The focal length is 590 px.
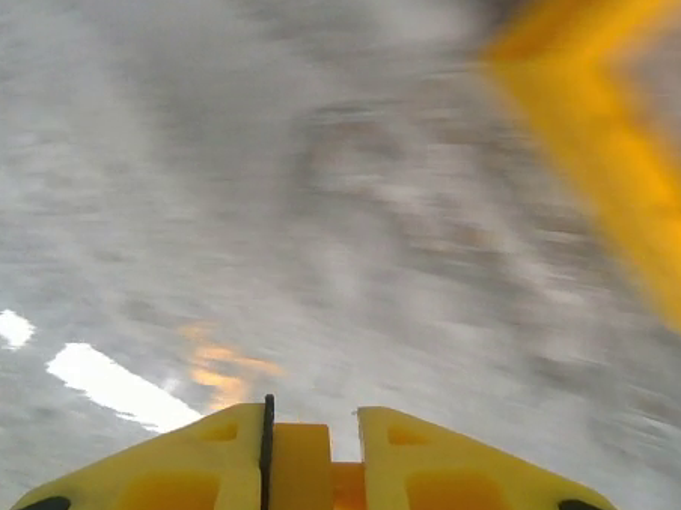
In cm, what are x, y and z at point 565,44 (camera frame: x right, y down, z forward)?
(4.2, -3.9, 10.9)

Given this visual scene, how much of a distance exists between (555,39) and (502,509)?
0.09 metres

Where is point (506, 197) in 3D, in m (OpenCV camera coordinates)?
(0.042, -0.015, 0.151)

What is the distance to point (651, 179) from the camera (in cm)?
12.1

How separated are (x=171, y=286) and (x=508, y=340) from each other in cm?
9.0

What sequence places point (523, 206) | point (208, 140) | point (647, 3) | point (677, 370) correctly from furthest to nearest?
1. point (677, 370)
2. point (523, 206)
3. point (208, 140)
4. point (647, 3)

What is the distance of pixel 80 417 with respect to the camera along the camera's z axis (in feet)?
0.48

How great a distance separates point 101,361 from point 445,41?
11.2cm

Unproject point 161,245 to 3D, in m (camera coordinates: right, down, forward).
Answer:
(-0.042, -0.002, 0.137)

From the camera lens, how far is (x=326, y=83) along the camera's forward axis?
0.13 meters

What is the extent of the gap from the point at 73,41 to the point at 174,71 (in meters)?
0.02

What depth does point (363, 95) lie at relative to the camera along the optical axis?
0.447 feet

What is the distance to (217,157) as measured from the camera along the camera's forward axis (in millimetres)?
133

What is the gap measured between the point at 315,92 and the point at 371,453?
8.6cm

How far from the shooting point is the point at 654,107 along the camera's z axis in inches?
6.00

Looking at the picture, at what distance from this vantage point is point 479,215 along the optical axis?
0.15 metres

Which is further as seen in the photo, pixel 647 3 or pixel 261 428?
pixel 647 3

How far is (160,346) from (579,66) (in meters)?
0.11

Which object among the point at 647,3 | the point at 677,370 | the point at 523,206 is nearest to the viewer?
the point at 647,3

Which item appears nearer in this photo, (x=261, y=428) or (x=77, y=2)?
(x=261, y=428)

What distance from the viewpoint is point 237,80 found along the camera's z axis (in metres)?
0.13

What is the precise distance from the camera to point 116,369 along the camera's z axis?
14.4cm

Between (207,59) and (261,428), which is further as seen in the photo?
(207,59)
